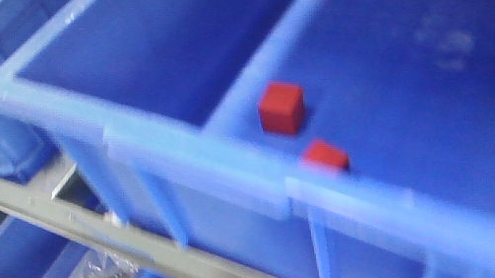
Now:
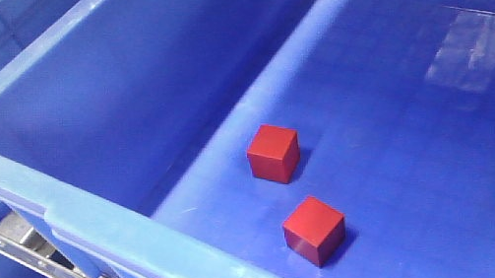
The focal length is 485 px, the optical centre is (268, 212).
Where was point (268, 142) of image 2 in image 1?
[277, 96]
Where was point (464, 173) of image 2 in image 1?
[453, 120]
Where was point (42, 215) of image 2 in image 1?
[100, 132]
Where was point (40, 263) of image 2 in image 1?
[68, 218]
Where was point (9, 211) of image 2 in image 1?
[39, 167]
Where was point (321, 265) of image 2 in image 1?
hidden
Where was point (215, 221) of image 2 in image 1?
hidden
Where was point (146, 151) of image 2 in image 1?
[165, 109]
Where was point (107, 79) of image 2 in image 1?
[134, 38]
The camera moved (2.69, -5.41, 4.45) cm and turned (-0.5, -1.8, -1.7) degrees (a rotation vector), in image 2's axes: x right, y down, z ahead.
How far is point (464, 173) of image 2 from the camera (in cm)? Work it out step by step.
Match in image 1: (453, 120)
Lens distortion: small
Corrected for the turn = (453, 120) rotated by (0.5, 1.8, 1.7) degrees = (474, 120)
Shift in y = 120 − 173 = -53 px
Pixels from centre = 120 − 212 = -92 px
Depth = (focal length × move down − pixels from centre × move ahead) ÷ shift = (485 × (-5.41) − (-92) × 4.45) ÷ (-53) = (-2623.85 − (-409.4)) ÷ (-53) = -2214.45 ÷ (-53) = 41.8 cm
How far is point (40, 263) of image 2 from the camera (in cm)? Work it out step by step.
Match in image 1: (68, 218)
Lens distortion: small
Corrected for the turn = (68, 218) rotated by (0.5, 1.8, 1.7) degrees = (86, 208)
Shift in y = 208 − 263 = -55 px
Pixels from centre = 208 − 212 = -4 px
Depth = (focal length × move down − pixels from centre × move ahead) ÷ shift = (485 × (-5.41) − (-4) × 4.45) ÷ (-55) = (-2623.85 − (-17.8)) ÷ (-55) = -2606.05 ÷ (-55) = 47.4 cm
